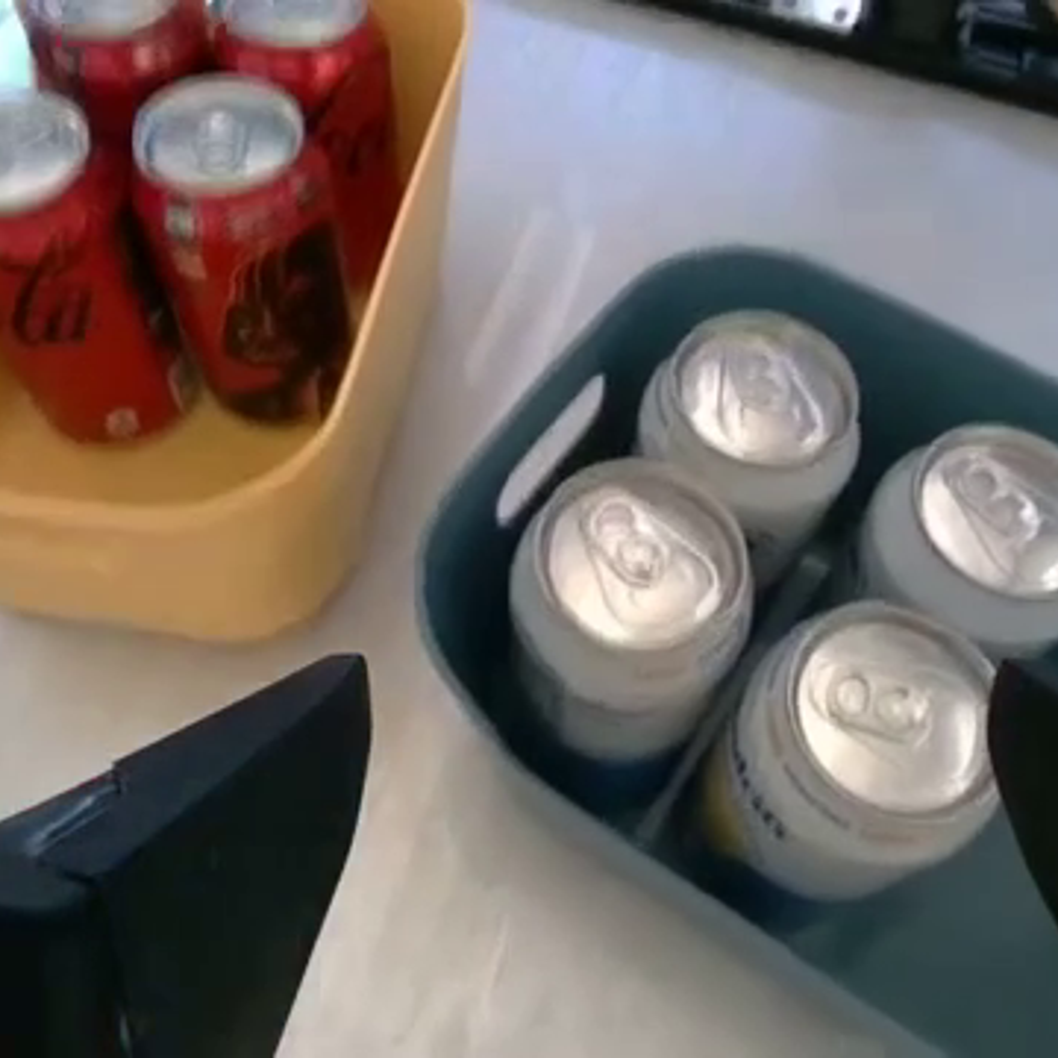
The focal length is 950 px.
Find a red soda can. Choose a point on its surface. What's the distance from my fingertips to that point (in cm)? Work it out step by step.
Where the fingertips would meet: at (651, 705), depth ≈ 11.0 cm
Red soda can: at (116, 45), depth ≈ 33.7 cm
Forward = object depth - fingertip depth = 33.7 - 11.0 = 22.7 cm
Right of the fingertips ≈ -17.0 cm
Down from the fingertips ≈ -19.6 cm
Straight-line distance = √(forward² + right² + down²) = √(22.7² + (-17.0)² + (-19.6)²) = 34.5 cm
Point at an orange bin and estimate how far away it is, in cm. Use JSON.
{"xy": [186, 533], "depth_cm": 25.1}
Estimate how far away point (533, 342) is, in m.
0.439
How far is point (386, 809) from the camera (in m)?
0.329
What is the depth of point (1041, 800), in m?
0.092
